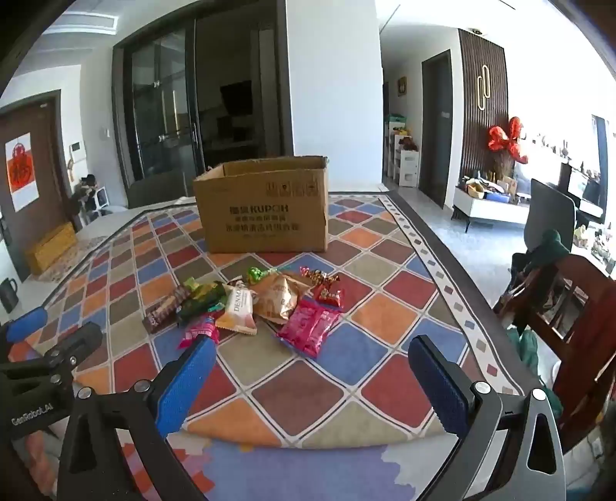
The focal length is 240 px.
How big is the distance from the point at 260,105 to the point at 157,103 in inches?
35.08

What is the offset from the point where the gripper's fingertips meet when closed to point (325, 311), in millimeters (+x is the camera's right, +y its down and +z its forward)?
(15, 19, 151)

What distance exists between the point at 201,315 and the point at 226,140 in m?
3.55

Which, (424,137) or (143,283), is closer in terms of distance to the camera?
(143,283)

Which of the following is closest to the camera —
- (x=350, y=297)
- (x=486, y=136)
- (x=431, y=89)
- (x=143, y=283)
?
(x=350, y=297)

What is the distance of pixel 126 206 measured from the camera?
1650 millimetres

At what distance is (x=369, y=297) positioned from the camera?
318 mm

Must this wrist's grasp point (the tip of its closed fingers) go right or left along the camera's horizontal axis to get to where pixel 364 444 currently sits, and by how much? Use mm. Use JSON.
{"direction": "right", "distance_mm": 43}

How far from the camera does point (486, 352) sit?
0.698 ft

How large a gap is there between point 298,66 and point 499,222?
2.38 m

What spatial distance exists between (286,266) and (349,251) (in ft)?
0.39

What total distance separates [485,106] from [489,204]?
3.616ft

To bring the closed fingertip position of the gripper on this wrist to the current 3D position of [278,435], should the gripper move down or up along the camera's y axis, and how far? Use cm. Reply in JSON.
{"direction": "down", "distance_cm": 10.8}

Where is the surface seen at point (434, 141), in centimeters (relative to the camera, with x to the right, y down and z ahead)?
(181.3, -182.2, 280.7)

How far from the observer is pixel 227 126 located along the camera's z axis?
2.89 metres

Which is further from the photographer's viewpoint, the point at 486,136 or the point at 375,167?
the point at 486,136

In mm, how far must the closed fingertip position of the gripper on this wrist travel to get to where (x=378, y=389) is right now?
125

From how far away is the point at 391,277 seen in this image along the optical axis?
1.157 feet

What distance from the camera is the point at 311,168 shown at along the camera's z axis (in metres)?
0.47

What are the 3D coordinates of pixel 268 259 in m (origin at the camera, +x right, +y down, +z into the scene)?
(-0.075, -0.011, 0.414)

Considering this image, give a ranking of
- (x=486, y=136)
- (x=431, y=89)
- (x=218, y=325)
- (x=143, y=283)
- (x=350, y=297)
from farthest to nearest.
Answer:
1. (x=431, y=89)
2. (x=486, y=136)
3. (x=143, y=283)
4. (x=350, y=297)
5. (x=218, y=325)

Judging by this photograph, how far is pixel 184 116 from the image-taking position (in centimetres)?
138.0

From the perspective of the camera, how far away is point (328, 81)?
3.831 feet

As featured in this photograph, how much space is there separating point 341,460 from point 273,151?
1826 mm

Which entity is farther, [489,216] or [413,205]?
[413,205]

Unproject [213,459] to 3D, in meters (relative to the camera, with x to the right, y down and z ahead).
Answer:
(-0.086, 0.169, 0.142)

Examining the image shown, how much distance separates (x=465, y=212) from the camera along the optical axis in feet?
6.60
